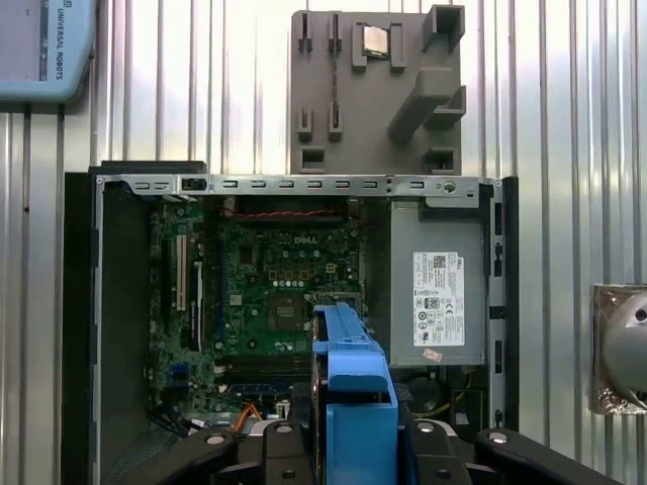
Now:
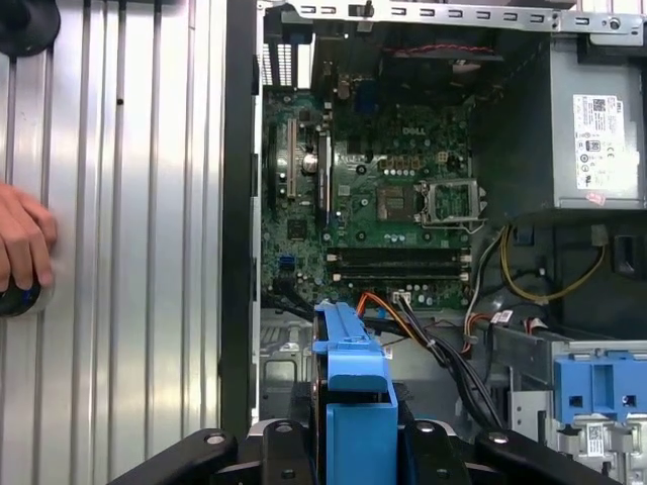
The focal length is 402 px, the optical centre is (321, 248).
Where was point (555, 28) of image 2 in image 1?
[389, 193]
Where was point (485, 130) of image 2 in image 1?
[369, 245]
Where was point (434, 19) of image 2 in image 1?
[264, 190]
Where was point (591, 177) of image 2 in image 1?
[429, 334]
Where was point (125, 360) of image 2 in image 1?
[33, 458]
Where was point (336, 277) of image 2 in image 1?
[221, 389]
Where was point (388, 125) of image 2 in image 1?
[280, 235]
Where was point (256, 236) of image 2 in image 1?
[94, 405]
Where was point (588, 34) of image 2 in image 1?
[424, 197]
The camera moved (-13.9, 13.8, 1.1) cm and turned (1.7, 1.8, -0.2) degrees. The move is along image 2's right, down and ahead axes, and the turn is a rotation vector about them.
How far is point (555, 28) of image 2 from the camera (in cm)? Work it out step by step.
Match in image 1: (389, 193)
Lens distortion: small
Without the rotation = (389, 193) rotated by (-1.7, -1.8, 0.2) degrees = (376, 206)
Disparity in x = 376 - 555 = -179 px
Pixels from centre = 376 - 321 = 55 px
Depth = (focal length * move right - pixels from centre * move ahead) / disparity = (402 * (-13.9) - 55 * 1.1) / (-179) = (-5587.8 - 60.5) / (-179) = -5648.3 / (-179) = 31.6 cm
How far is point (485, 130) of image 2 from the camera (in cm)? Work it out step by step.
Match in image 1: (369, 245)
Lens distortion: small
Without the rotation = (369, 245) rotated by (-1.7, -1.8, 0.2) degrees = (356, 257)
Disparity in x = 356 - 485 = -129 px
Pixels from centre = 356 - 321 = 35 px
Depth = (focal length * move right - pixels from centre * move ahead) / disparity = (402 * (-13.9) - 35 * 1.1) / (-129) = (-5587.8 - 38.5) / (-129) = -5626.3 / (-129) = 43.6 cm
